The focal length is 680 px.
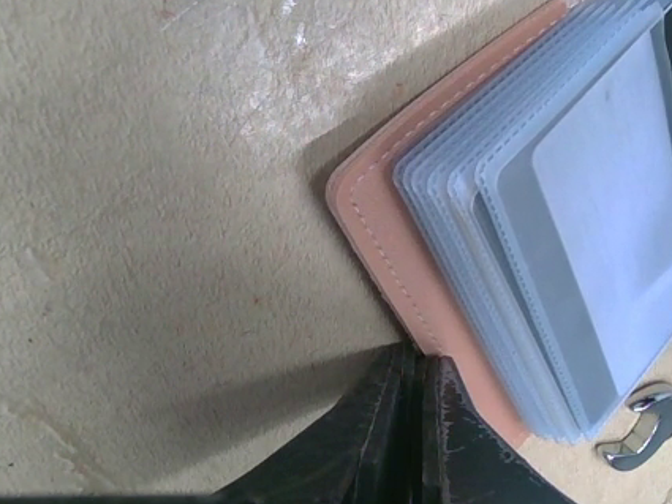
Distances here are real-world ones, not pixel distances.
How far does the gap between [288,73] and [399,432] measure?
58mm

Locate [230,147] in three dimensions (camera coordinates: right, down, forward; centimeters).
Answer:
(-1.6, -1.6, 11.2)

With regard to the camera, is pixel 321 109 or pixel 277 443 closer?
pixel 321 109

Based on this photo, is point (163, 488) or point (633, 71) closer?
point (633, 71)

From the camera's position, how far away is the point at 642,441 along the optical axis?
0.215m

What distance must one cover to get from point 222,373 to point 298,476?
54 mm

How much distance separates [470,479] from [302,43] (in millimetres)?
69

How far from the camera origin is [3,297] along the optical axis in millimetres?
109

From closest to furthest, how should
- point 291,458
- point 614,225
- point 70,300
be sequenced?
point 291,458
point 70,300
point 614,225

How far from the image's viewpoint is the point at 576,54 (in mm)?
117

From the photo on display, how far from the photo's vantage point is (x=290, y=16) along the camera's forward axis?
0.105 m

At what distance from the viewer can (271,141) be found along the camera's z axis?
0.114 metres

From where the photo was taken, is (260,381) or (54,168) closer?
(54,168)

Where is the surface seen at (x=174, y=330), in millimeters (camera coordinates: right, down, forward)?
(-27, 14, 124)

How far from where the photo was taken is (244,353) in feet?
0.434

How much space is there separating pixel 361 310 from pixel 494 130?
0.048 m

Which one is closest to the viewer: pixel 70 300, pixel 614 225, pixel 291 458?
pixel 291 458

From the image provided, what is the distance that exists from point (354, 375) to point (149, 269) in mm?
52

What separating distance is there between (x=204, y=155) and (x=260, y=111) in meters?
0.011

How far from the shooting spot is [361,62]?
0.373 ft

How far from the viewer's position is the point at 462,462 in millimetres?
83

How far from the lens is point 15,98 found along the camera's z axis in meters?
0.096

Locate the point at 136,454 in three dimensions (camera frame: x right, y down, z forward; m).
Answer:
(-0.036, 0.037, 0.133)
